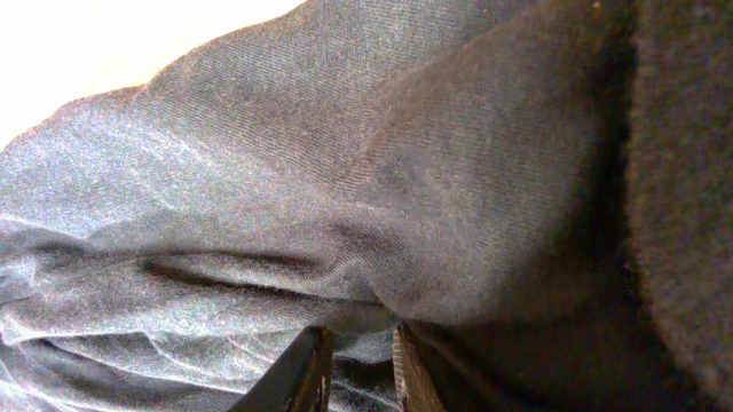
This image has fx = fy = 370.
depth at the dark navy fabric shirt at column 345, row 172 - 0.08 m
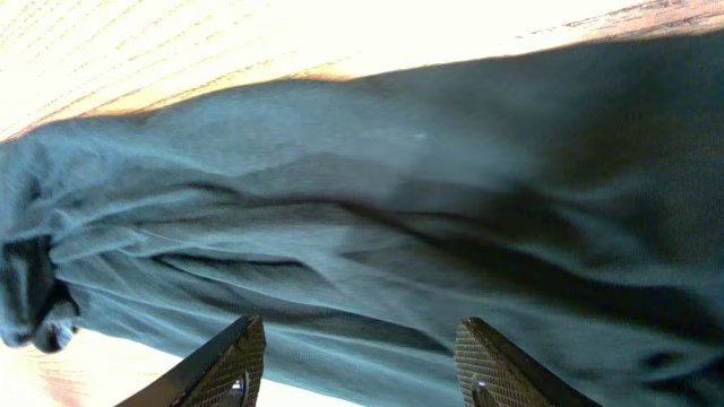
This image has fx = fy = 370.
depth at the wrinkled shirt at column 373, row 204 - 0.15 m
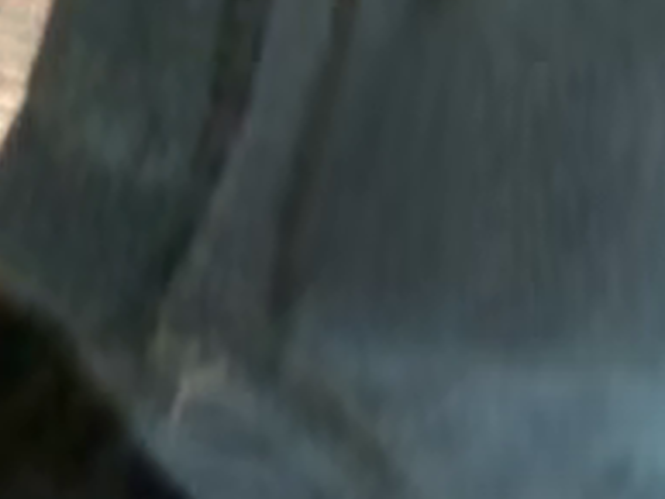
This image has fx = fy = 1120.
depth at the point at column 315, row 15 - 0.12 m
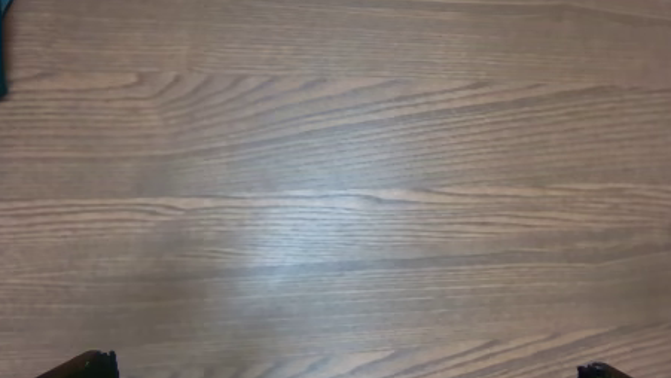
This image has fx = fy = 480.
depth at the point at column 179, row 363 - 0.44 m
